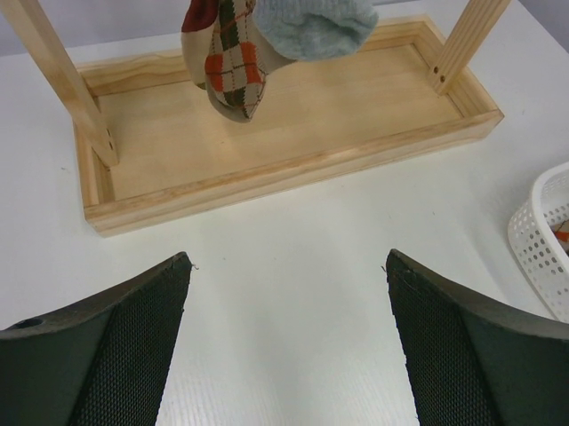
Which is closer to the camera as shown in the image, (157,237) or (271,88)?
(157,237)

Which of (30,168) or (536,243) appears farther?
(30,168)

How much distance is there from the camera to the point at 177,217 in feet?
1.409

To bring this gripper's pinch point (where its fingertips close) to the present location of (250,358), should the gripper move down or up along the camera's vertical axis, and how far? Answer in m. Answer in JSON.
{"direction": "down", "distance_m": 0.135}

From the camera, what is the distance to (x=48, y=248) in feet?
1.310

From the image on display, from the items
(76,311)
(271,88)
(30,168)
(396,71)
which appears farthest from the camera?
(396,71)

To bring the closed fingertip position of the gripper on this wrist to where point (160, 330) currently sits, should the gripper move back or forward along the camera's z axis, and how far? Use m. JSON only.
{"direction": "back", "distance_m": 0.034}

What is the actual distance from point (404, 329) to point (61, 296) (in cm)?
38.8

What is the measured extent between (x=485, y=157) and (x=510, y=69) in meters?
0.230

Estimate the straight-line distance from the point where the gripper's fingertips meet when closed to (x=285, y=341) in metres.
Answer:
0.264

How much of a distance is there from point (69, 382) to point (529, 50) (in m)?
0.858

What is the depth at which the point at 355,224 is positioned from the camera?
45.6 centimetres

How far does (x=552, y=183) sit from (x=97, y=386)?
21.01 inches

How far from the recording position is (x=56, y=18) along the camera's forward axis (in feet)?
1.681

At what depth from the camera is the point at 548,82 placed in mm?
629

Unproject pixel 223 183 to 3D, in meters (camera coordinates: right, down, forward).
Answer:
(-0.076, -0.036, 0.404)

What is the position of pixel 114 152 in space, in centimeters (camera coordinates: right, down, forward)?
(-22.4, -8.0, 44.4)

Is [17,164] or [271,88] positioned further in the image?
[271,88]

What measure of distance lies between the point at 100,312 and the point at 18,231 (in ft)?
1.381

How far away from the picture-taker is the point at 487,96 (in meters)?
0.515

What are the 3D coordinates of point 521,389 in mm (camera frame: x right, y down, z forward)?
(42, 32, 63)

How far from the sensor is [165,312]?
120 mm

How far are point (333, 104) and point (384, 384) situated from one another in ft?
1.292

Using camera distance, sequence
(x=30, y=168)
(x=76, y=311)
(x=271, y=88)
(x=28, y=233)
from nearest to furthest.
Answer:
(x=76, y=311) → (x=28, y=233) → (x=30, y=168) → (x=271, y=88)

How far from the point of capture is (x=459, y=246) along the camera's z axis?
0.460 metres

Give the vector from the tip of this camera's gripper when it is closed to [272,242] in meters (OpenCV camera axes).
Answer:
(-0.019, 0.016, 0.283)

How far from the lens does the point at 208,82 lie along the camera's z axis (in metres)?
0.329
